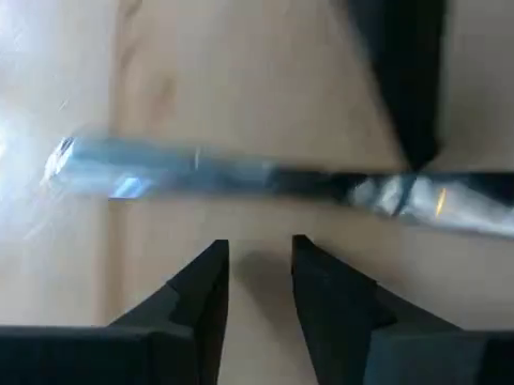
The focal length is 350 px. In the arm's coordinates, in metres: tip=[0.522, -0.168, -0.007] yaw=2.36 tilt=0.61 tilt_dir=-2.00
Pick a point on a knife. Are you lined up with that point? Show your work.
Knife: at (239, 182)
Spot straight below the gripper: (262, 256)
Error right in the image: about -0.005 m
Error up in the image: about 0.022 m
Image right, in the arm's axes = (cos(yaw), sin(yaw)) = (cos(2.36), sin(2.36)) = (-0.710, 0.704)
Image up, in the arm's axes = (-sin(yaw), cos(yaw)) = (-0.704, -0.710)
Move = error right * image right + error up * image up = -0.005 * (-0.710, 0.704) + 0.022 * (-0.704, -0.710) = (-0.012, -0.019) m
Target = tip + move = (0.522, -0.168) + (-0.012, -0.019) = (0.510, -0.187) m
Length of the move = sqrt((-0.012)^2 + (-0.019)^2) = 0.022 m
Lined up (within 0.02 m)? 0.022 >= 0.02, so no
